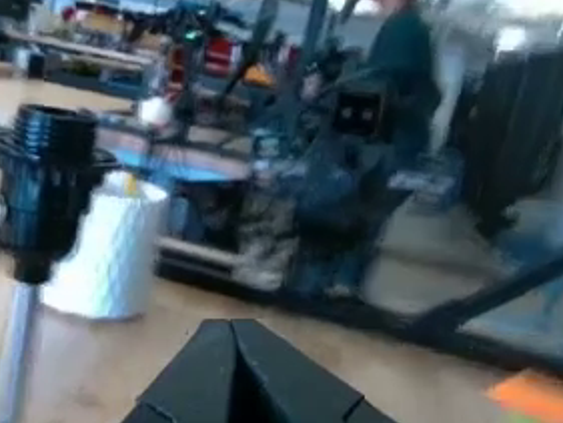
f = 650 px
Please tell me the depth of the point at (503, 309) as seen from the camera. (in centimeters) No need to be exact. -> 82cm
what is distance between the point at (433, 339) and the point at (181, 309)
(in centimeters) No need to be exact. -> 29cm
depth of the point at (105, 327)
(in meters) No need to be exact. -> 0.59m
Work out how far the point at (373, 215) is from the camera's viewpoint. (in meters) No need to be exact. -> 0.64m
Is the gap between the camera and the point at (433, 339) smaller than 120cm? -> yep
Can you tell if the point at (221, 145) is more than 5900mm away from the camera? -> nope
